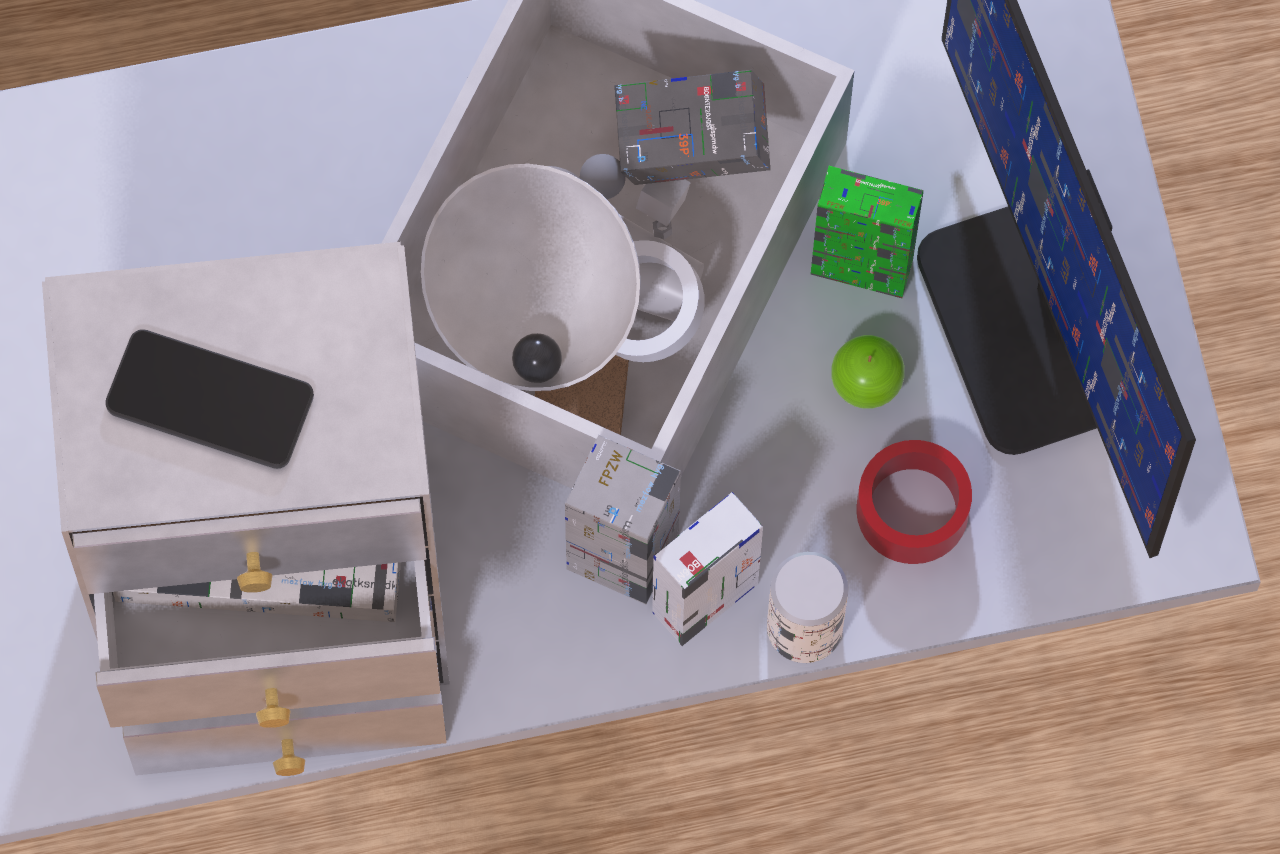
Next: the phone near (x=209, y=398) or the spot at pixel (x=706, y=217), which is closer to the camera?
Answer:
The phone near (x=209, y=398), it seems.
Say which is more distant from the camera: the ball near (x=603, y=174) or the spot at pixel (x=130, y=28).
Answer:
The spot at pixel (x=130, y=28) is further away.
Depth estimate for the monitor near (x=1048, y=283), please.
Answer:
I'd estimate 4.61 m.
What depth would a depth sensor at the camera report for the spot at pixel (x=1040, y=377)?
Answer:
Depth: 4.70 m.
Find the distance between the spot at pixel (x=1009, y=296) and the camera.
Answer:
Around 4.72 m.
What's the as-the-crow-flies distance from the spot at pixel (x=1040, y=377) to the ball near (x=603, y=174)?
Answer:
0.43 m
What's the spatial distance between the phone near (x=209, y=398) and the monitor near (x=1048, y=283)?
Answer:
Close to 0.85 m.
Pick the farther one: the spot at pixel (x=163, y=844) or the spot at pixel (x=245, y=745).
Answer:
The spot at pixel (x=163, y=844), it's more distant.
